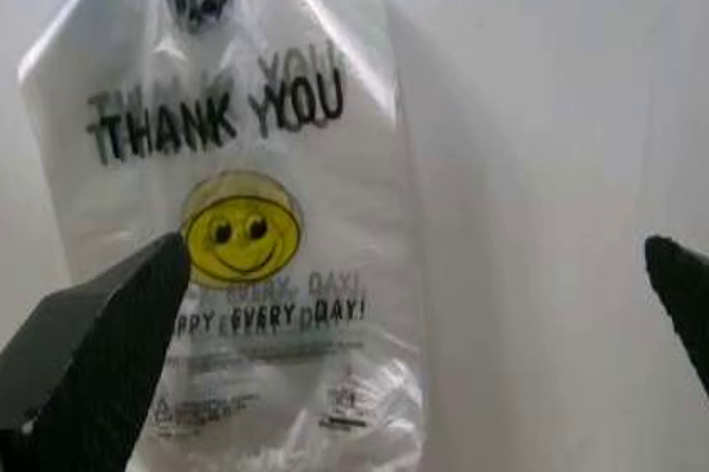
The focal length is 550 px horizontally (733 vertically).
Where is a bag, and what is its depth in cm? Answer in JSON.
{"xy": [215, 103], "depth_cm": 46.4}
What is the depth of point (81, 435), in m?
0.081
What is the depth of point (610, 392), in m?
0.546
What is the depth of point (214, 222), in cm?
48.8
